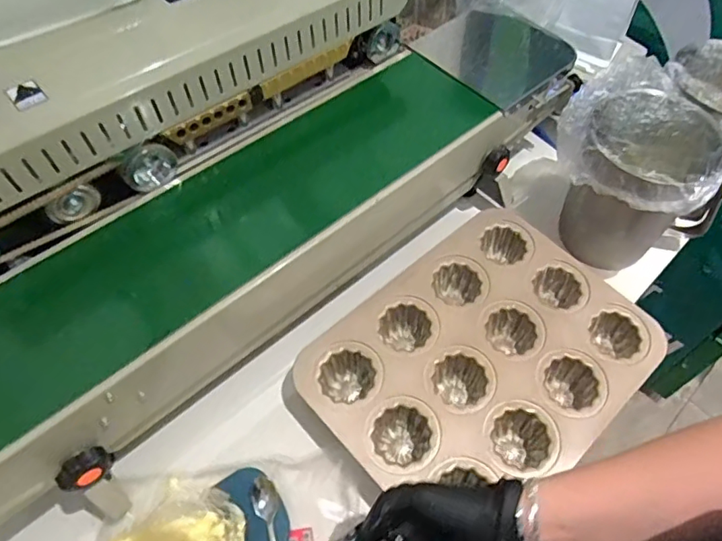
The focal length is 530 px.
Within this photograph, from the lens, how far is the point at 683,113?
1.756 ft

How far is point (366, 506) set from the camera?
1.664ft

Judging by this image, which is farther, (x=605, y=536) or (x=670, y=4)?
(x=670, y=4)

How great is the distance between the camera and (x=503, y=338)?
1.915ft

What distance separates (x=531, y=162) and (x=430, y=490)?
506 millimetres

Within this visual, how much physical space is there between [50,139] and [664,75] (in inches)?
23.10

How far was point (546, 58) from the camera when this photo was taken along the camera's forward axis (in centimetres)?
62.9

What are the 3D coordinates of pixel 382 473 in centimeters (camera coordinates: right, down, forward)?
(2.0, 17.8, 47.0)

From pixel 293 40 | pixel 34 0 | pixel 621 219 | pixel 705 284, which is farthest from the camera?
pixel 705 284

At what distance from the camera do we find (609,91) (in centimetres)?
55.3

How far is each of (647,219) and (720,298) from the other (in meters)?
0.539

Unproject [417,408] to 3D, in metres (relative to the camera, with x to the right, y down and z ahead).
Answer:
(0.055, 0.132, 0.506)

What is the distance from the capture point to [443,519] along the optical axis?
1.220 feet

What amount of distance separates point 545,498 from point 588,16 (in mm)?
632

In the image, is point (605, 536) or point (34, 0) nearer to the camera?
point (605, 536)

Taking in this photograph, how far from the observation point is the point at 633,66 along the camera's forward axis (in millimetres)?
547

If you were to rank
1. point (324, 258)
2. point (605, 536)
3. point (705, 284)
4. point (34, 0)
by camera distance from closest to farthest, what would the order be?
point (605, 536)
point (34, 0)
point (324, 258)
point (705, 284)

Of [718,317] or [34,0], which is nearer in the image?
[34,0]

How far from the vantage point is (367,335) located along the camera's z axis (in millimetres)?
544

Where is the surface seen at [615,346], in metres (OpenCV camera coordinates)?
(0.284, 0.085, 0.569)

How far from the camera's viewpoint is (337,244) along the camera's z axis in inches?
26.35

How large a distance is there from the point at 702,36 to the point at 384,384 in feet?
2.276

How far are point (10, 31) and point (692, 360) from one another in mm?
1244
